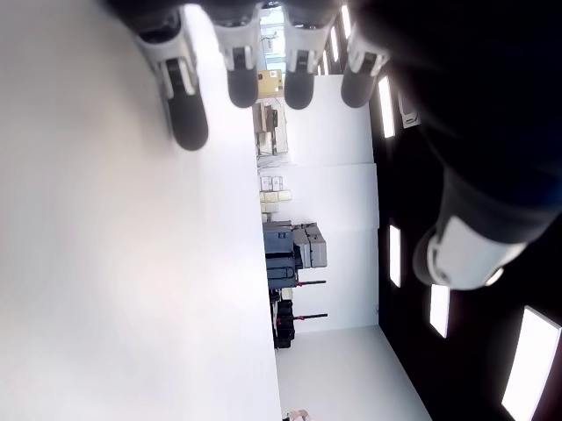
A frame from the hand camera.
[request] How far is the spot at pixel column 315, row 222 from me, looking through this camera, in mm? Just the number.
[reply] 4579
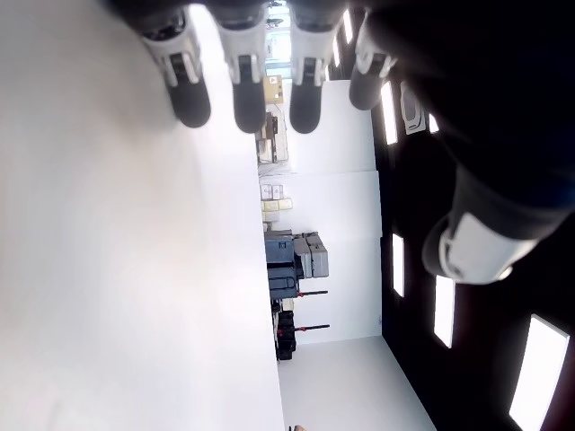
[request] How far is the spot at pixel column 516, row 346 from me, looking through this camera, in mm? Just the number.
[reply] 2069
